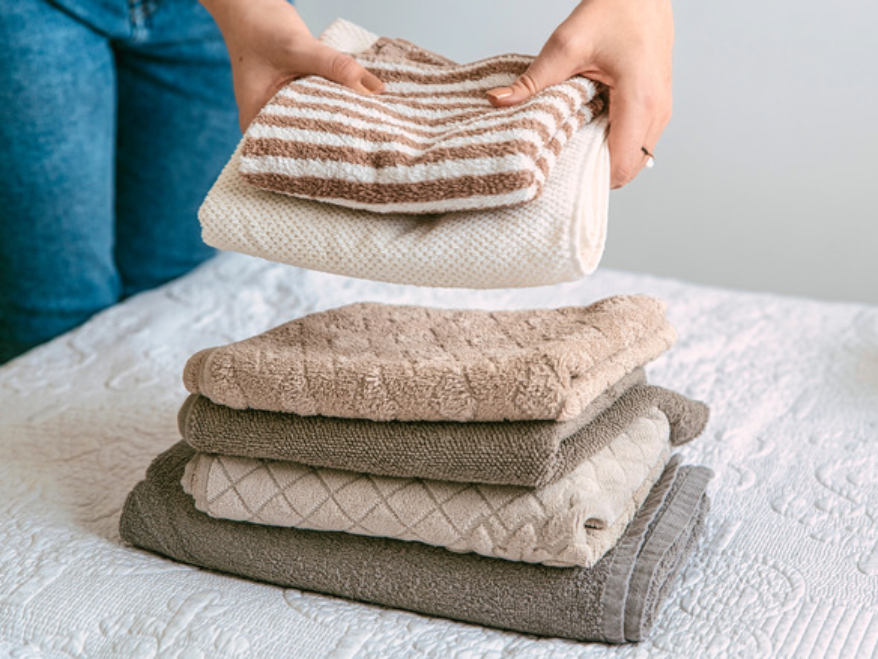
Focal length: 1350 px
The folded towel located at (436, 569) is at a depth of 83.9 cm.
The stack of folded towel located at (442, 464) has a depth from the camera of 80.8 cm.
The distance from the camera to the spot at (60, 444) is 106.8 cm.
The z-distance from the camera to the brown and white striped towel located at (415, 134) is 85.0 cm.
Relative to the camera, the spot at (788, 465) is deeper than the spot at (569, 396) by 25.1 cm.
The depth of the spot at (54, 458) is 104.5 cm.
